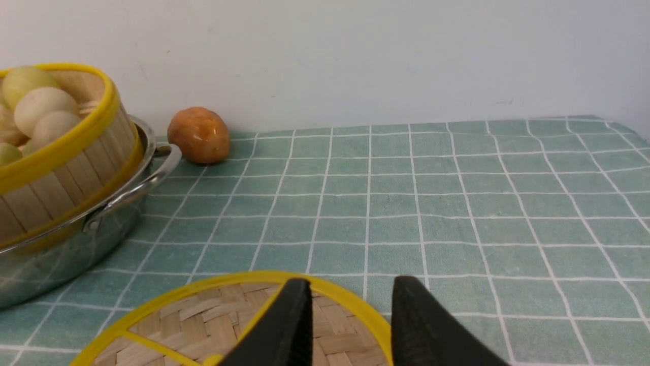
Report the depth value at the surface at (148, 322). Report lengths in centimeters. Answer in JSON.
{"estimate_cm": 32}

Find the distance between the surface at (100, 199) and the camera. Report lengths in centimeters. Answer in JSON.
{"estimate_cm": 36}

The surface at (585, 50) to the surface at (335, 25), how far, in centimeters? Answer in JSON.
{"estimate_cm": 29}

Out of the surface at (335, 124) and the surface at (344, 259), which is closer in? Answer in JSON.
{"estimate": "surface at (344, 259)"}

